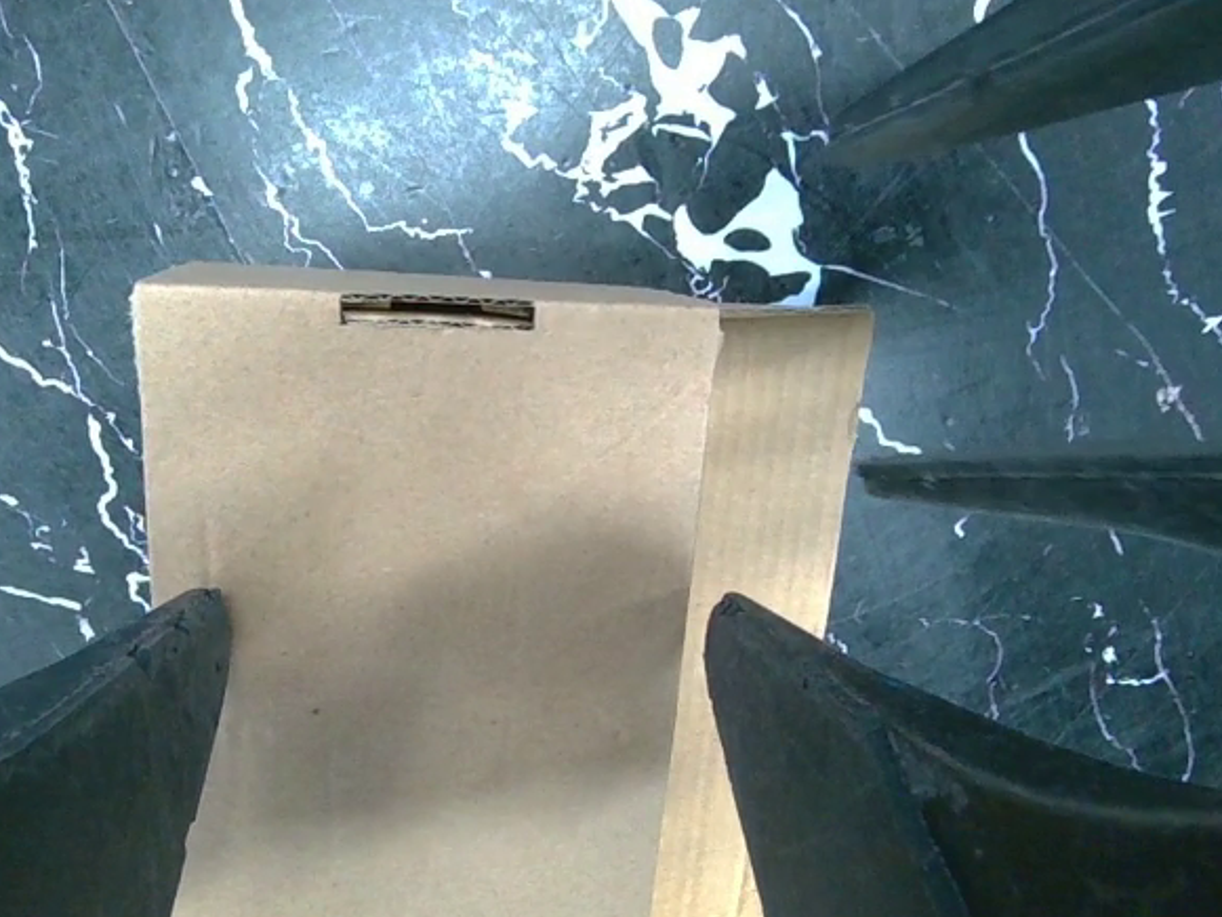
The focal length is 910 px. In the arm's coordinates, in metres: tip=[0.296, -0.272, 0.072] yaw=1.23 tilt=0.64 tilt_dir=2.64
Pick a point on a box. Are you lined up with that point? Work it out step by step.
Box: at (436, 446)
Going straight down, the gripper lands at: (461, 604)
Gap right in the image: about -0.004 m
Gap up in the image: about 0.027 m
Image right, in the arm's axes = (cos(yaw), sin(yaw)) = (cos(1.23), sin(1.23)) = (0.334, 0.942)
Image up, in the arm's axes = (-sin(yaw), cos(yaw)) = (-0.942, 0.334)
Move = gap right * image right + gap up * image up = -0.004 * (0.334, 0.942) + 0.027 * (-0.942, 0.334) = (-0.027, 0.005) m
Goal = tip + move = (0.296, -0.272) + (-0.027, 0.005) = (0.269, -0.267) m
Distance to move = sqrt((-0.027)^2 + 0.005^2) = 0.027 m
Lined up (within 0.02 m)? 0.027 >= 0.02, so no
